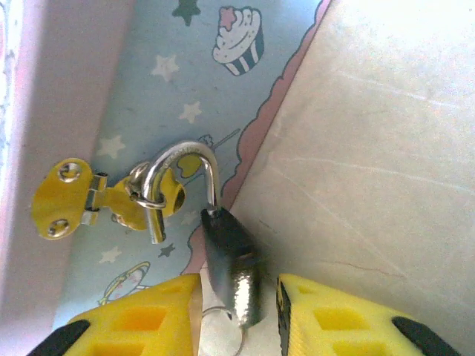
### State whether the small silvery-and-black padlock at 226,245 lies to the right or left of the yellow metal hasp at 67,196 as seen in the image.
Right.

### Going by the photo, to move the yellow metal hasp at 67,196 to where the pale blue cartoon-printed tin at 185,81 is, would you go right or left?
Right.

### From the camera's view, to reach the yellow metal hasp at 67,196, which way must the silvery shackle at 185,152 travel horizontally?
Left.

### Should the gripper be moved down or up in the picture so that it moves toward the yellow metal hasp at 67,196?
Up.

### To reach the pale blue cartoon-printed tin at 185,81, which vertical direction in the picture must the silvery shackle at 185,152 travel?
Up.

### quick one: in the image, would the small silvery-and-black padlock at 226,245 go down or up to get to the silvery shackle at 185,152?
Up.

